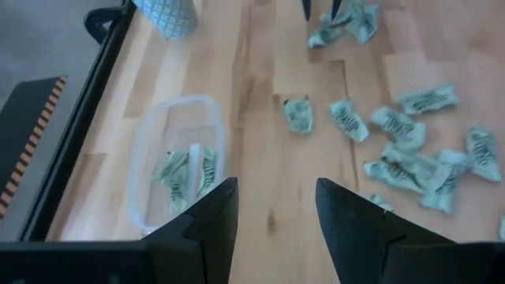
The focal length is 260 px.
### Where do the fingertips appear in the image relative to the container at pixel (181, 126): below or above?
The fingertips appear below the container at pixel (181, 126) in the image.

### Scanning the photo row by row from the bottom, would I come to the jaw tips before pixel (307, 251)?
No.

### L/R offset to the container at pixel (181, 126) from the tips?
Should be 4 inches left.

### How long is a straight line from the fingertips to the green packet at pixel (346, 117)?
Something like 7 inches.

